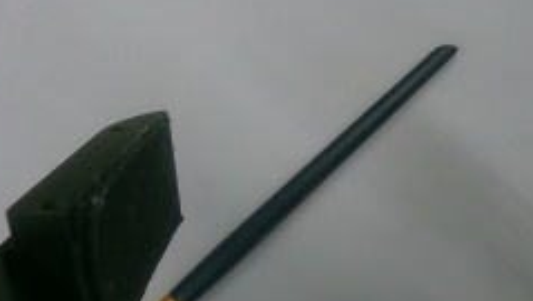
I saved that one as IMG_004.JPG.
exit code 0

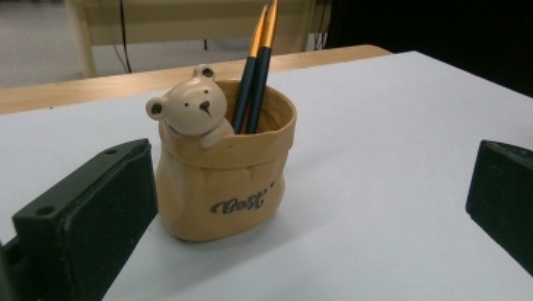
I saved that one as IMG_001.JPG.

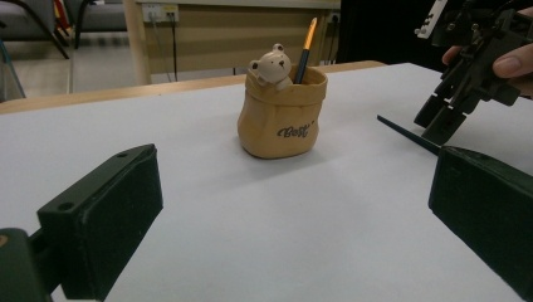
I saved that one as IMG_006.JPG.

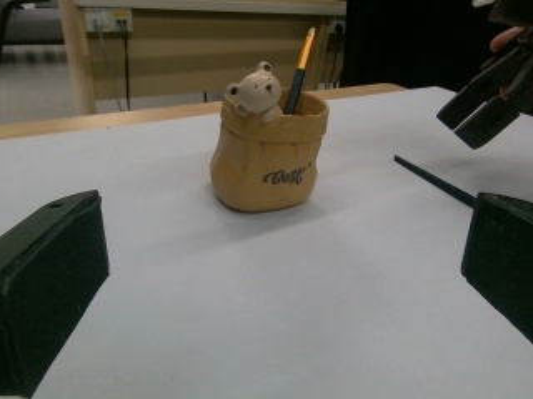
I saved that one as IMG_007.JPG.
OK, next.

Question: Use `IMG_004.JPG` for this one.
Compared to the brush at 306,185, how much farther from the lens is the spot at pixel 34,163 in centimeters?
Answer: 2.8 cm

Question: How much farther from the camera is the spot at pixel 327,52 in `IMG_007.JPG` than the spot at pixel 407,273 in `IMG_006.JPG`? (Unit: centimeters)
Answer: 174.2 cm

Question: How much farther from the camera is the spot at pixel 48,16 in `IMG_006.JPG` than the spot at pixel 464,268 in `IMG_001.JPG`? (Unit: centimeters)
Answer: 251.0 cm

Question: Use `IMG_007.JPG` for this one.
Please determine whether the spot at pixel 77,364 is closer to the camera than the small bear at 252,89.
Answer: Yes

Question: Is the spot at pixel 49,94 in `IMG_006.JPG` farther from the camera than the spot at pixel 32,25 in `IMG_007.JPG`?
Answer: No

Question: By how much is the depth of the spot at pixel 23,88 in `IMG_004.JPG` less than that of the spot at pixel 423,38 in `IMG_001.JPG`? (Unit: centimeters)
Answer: 92.6 cm

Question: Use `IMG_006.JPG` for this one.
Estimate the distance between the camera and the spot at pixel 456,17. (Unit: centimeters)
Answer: 27.1 cm

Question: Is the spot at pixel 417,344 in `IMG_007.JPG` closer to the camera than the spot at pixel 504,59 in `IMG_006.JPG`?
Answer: Yes

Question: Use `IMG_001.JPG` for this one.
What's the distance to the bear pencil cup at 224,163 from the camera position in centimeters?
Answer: 16.1 cm

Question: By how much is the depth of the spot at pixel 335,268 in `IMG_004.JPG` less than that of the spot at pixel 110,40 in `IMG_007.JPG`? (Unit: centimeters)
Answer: 124.0 cm

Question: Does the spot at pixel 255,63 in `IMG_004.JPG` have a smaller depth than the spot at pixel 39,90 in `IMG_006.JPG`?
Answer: Yes

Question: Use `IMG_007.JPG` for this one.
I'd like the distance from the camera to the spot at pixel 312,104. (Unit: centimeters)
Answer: 28.5 cm

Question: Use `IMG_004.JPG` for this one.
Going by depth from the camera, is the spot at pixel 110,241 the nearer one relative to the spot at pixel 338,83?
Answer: Yes

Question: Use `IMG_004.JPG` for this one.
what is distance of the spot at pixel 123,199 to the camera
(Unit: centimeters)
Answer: 8.2 cm

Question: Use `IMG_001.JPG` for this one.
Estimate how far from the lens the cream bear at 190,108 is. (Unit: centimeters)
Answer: 13.6 cm

